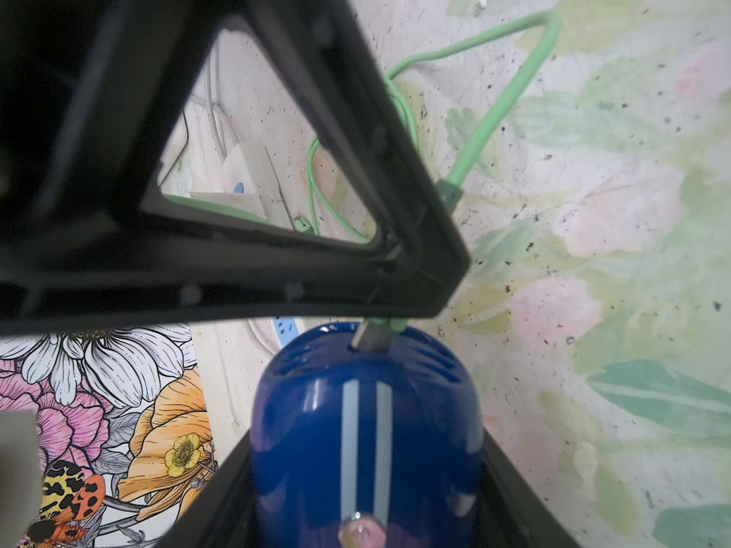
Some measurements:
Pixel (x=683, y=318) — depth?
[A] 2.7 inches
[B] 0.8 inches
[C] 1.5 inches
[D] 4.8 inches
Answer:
D
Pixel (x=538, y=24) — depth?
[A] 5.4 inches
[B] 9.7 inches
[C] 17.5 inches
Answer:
A
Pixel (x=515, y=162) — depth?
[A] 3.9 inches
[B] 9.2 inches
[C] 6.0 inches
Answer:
C
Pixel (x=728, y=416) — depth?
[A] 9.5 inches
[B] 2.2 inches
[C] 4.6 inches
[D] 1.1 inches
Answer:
C
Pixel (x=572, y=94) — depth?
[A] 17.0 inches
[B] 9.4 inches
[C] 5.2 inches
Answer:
C
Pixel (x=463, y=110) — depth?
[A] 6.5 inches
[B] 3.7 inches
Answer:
A
